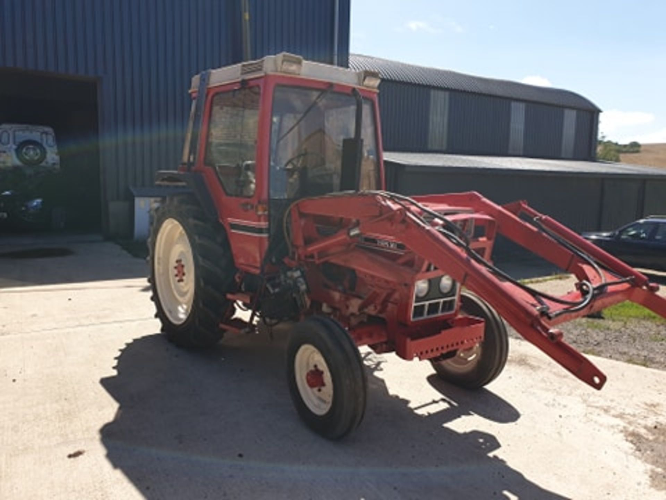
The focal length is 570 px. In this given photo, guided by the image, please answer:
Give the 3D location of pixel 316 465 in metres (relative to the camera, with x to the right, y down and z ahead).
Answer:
(-0.10, 1.32, 3.47)

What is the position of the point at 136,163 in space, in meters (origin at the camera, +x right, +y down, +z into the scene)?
(-4.42, -1.94, 12.74)

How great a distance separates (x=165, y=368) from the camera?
491 cm

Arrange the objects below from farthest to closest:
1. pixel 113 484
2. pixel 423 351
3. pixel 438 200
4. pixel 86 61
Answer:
pixel 86 61, pixel 438 200, pixel 423 351, pixel 113 484

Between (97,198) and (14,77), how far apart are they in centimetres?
360

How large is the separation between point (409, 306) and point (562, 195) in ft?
42.3

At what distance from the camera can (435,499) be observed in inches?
126

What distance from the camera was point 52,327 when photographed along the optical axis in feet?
19.6

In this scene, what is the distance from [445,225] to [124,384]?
2.85 metres

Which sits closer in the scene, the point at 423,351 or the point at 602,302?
the point at 602,302

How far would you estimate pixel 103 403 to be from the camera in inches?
166

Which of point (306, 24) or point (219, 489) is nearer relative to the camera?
point (219, 489)

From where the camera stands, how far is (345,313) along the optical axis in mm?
4293

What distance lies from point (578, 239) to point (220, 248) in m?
2.83

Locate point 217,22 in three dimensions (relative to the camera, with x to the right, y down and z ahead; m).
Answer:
(-2.63, -5.19, 12.95)

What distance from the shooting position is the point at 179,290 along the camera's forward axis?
18.6 feet

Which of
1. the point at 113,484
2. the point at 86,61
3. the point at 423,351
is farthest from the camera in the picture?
the point at 86,61

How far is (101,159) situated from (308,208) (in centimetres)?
966

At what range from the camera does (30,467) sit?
3.33 m

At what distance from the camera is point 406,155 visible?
48.3 feet

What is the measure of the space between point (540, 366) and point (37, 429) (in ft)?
14.1

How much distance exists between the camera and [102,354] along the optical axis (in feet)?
17.1

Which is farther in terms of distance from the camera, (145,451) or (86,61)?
(86,61)
